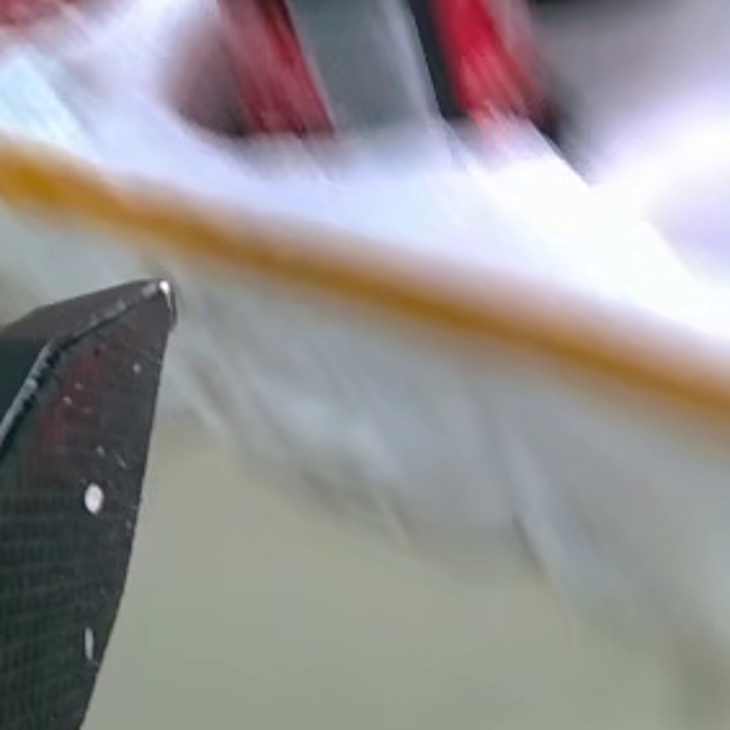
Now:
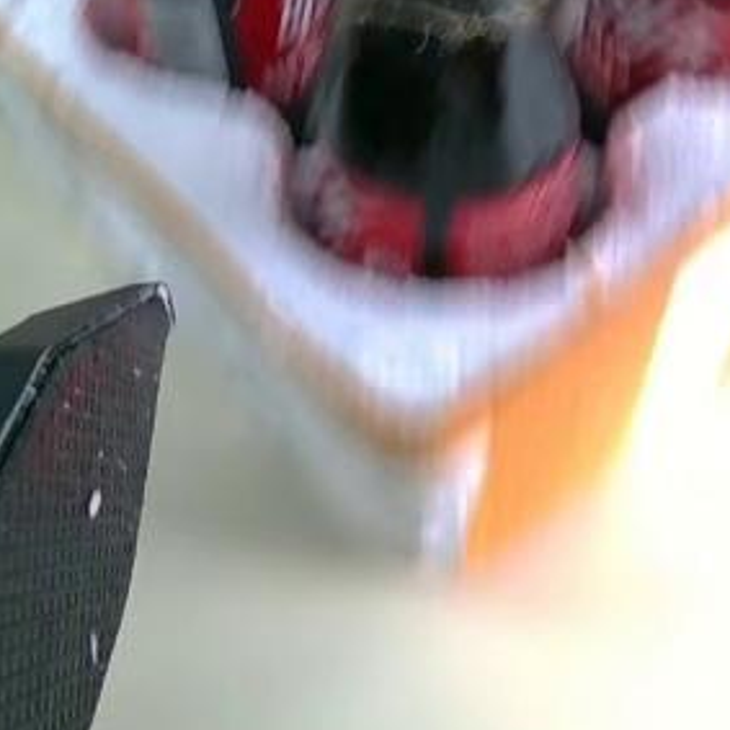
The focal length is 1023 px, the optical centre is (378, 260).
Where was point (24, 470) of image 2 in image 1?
on the gripper
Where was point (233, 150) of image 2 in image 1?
[526, 179]
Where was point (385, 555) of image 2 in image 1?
out of view
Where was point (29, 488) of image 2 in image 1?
on the gripper
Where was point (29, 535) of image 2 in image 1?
on the gripper
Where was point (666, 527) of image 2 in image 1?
out of view
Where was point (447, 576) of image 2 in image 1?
out of view
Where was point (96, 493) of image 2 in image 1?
on the gripper
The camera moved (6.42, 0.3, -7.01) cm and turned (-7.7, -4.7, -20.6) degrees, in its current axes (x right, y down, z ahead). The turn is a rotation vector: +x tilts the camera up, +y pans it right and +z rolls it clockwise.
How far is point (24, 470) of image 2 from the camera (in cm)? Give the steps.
Match in image 1: it moves with the camera, so can't triangulate
Depth ≈ 6.7 cm
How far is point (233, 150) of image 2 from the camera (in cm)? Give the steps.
Match in image 1: (526, 179)
Lens distortion: small
Without the rotation = (526, 179) rotated by (7.7, 4.7, 20.6) degrees = (659, 114)
Shift in x = 659 − 233 = 426 px
Pixels from centre = 659 − 378 = 281 px
Depth = (focal length × move right − pixels from centre × move ahead) ÷ shift = (1023 × 6.42 − 281 × (-7.01)) ÷ 426 = (6567.66 − (-1969.81)) ÷ 426 = 8537.47 ÷ 426 = 20.0 cm
